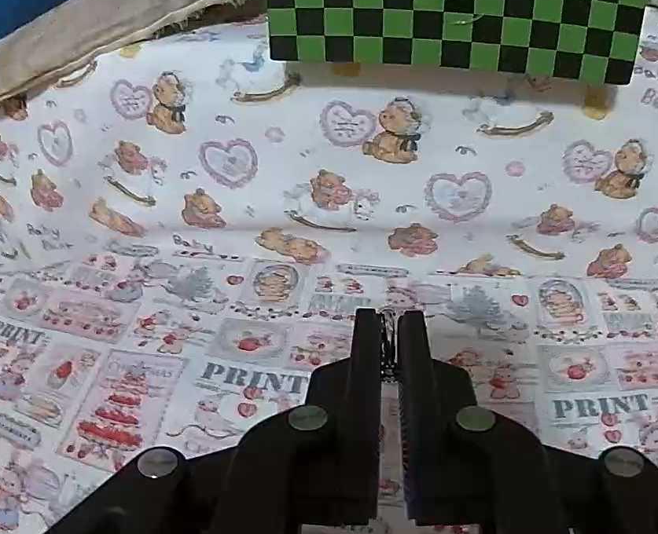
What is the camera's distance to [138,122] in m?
0.271

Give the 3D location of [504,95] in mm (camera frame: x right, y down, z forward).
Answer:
(88, -86, 220)

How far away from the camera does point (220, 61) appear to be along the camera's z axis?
239 millimetres

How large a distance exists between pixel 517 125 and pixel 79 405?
0.275 meters

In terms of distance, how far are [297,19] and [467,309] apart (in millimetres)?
182

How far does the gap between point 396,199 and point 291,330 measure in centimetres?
9.4

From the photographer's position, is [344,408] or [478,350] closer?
[344,408]

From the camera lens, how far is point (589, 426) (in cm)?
20.3

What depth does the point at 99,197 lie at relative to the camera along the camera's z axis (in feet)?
1.023

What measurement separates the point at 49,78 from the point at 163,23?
88 millimetres

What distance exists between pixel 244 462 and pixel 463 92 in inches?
8.27

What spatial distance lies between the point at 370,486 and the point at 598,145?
23.0cm

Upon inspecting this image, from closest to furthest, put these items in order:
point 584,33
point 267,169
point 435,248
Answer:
1. point 584,33
2. point 267,169
3. point 435,248

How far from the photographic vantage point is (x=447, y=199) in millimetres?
261

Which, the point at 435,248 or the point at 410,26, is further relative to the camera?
the point at 435,248

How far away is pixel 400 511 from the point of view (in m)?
0.182

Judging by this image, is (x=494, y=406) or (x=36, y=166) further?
(x=36, y=166)

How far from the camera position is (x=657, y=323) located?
24.8cm

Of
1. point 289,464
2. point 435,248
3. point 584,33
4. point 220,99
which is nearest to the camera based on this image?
point 289,464

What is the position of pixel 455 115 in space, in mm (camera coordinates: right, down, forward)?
(64, -77, 232)

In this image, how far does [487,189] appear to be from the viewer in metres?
0.253

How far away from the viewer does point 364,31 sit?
0.194 meters

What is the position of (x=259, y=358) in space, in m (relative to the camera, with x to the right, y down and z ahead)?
(-0.037, 0.048, 0.250)
